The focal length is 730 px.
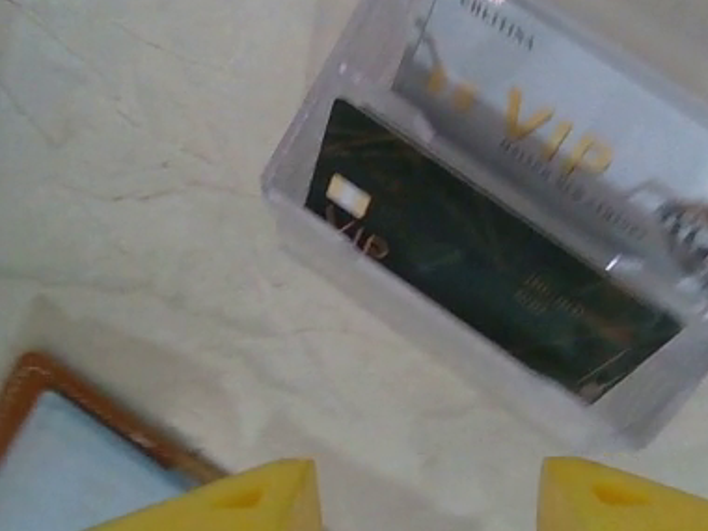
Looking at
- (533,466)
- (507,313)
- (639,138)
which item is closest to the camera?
(639,138)

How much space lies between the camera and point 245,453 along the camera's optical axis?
222 mm

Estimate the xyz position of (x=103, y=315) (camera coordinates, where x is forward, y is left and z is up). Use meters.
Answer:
(0.230, 0.075, -0.015)

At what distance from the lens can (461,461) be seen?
0.207 meters

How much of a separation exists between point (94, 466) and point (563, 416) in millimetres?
135

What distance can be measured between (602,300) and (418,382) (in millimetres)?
68

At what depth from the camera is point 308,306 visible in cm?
21.5

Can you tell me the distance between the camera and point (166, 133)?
0.222 metres

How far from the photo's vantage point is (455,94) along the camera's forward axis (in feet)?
0.532

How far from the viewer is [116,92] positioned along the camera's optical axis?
0.225 m

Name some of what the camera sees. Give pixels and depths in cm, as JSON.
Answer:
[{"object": "dark grey card", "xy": [481, 271], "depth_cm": 16.9}, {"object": "pale whitish-blue card", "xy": [574, 135], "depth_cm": 15.2}]

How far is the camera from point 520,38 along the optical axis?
0.475 ft

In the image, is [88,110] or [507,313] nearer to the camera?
[507,313]

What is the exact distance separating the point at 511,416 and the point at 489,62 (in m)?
0.100

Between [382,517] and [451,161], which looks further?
[382,517]

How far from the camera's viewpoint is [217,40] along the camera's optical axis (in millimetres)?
216

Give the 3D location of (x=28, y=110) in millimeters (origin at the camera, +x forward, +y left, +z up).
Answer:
(231, 100, 48)

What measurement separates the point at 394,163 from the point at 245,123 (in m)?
0.067
